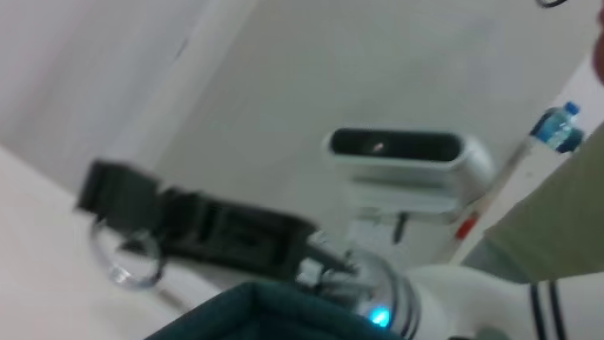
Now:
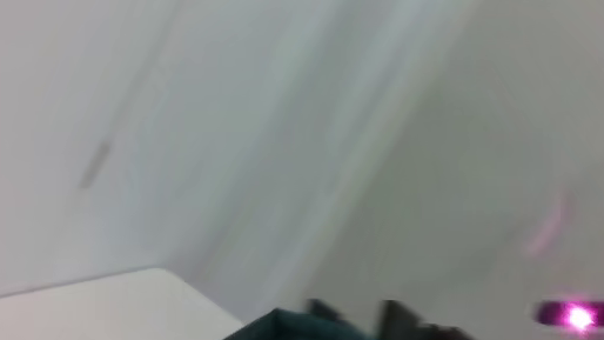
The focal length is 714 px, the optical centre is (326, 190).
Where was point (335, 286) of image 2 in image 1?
[178, 158]
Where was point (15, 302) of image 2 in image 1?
out of view
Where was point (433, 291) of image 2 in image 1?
[277, 161]
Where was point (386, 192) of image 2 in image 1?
[229, 60]
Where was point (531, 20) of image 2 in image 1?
out of view
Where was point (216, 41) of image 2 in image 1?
out of view
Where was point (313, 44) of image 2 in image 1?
out of view
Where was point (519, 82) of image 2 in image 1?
out of view
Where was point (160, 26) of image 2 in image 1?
out of view
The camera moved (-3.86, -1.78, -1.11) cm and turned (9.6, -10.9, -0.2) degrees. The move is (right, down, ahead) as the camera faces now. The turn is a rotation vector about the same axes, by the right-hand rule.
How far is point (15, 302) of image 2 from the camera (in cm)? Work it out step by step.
In image 1: out of view, so can't triangulate
Estimated depth ≈ 53.9 cm
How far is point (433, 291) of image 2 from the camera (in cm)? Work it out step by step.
In image 1: (277, 161)
Lens distortion: small
With the camera's turn undone = (277, 161) rotated by (-9.6, 10.9, 0.2) degrees = (414, 282)
Parallax in x = 414 − 433 = -19 px
Pixels from centre = 414 − 326 = 88 px
Depth = (focal length × move right − pixels from centre × move ahead) / parallax = (714 × (-3.86) − 88 × (-1.11)) / (-19) = (-2756.04 − (-97.68)) / (-19) = -2658.36 / (-19) = 139.9 cm
